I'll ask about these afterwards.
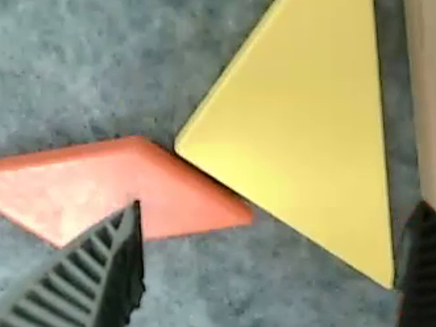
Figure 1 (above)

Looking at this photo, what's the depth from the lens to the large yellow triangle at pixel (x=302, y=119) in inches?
5.5 inches
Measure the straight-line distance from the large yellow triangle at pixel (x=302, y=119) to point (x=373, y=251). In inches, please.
1.6 inches
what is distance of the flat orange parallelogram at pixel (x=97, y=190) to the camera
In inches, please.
5.5 inches
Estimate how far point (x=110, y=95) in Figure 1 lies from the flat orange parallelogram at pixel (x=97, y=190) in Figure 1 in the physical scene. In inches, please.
0.9 inches
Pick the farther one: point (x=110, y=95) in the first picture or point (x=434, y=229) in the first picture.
point (x=110, y=95) in the first picture
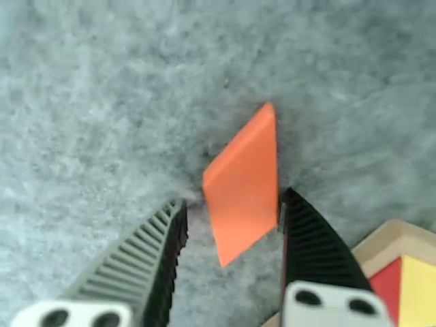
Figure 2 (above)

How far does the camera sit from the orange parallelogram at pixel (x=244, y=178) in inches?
4.0 inches
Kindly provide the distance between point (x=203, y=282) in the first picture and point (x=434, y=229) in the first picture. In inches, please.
2.7 inches
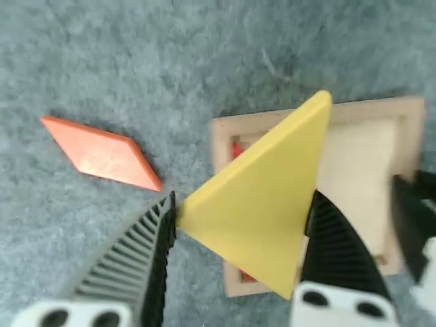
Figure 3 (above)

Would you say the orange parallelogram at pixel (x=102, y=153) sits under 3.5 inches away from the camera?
no
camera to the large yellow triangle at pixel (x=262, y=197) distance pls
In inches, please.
4.2 inches
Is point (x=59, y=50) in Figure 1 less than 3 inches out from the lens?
no
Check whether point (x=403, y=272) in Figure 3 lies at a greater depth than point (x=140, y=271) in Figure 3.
yes
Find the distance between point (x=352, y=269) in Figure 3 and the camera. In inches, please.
3.3 inches
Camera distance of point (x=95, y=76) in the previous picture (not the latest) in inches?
3.7 inches
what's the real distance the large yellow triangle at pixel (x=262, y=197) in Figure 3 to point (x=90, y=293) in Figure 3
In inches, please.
2.4 inches
